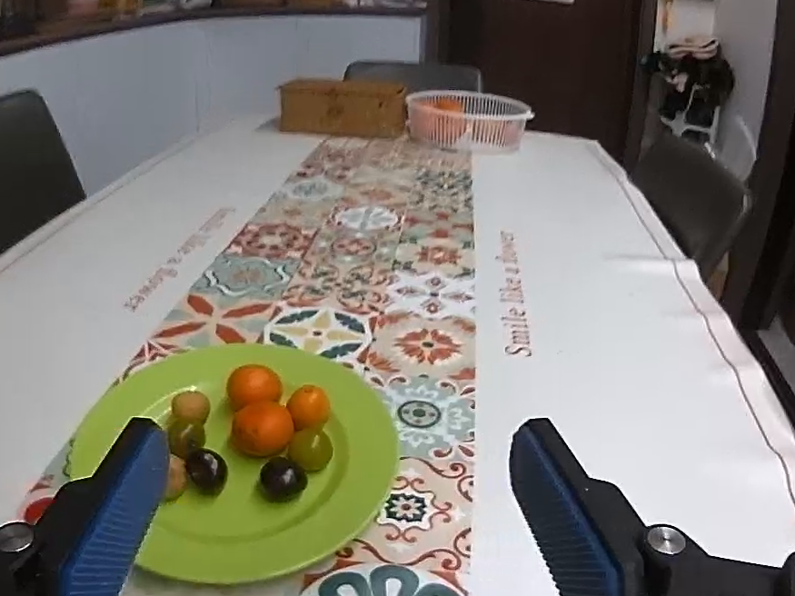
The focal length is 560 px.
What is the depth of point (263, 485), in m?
0.324
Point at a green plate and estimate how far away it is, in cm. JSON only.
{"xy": [238, 537], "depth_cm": 30.0}
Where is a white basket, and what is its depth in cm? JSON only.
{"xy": [491, 123], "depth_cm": 102.8}
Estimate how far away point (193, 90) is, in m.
2.033
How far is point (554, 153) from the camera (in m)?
1.072
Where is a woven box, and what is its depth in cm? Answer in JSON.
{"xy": [313, 106], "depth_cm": 111.7}
